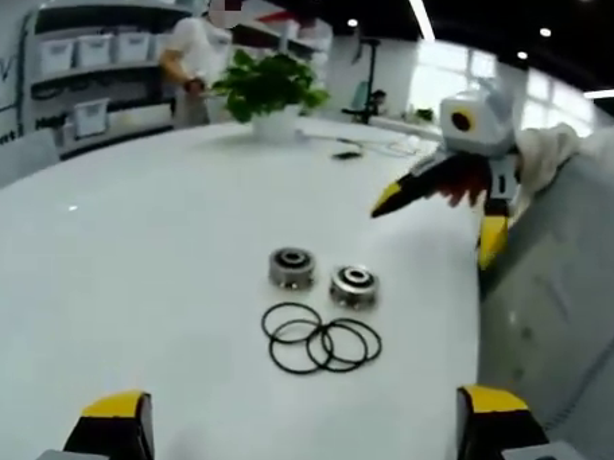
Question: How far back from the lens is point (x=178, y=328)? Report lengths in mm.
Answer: approximately 184 mm

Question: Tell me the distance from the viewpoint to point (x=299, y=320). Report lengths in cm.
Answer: approximately 20.5 cm

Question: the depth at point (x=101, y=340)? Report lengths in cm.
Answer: approximately 15.9 cm

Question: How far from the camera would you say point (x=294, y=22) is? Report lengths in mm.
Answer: approximately 2958 mm

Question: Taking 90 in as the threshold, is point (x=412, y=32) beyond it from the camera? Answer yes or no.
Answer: yes

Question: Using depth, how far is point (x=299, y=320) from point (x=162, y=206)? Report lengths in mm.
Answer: approximately 286 mm

